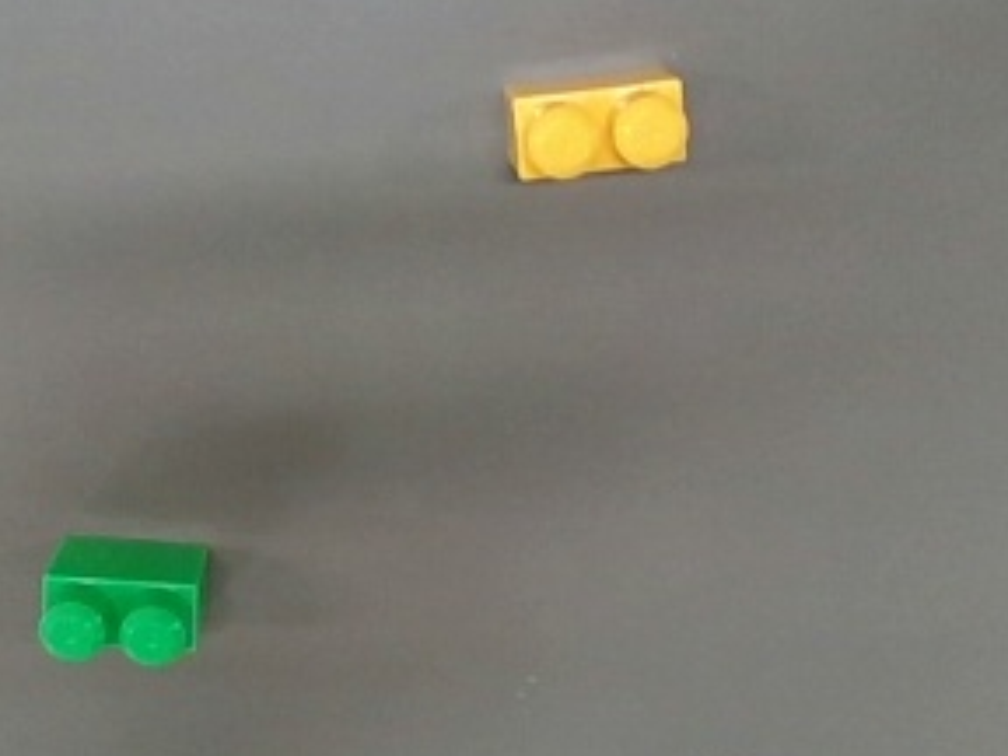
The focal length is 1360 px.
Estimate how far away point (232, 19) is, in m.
0.523
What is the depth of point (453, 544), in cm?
58.5
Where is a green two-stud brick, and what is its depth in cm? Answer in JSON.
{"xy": [134, 593], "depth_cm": 55.0}
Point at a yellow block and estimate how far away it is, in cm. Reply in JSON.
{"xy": [593, 127], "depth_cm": 49.6}
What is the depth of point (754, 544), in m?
0.586
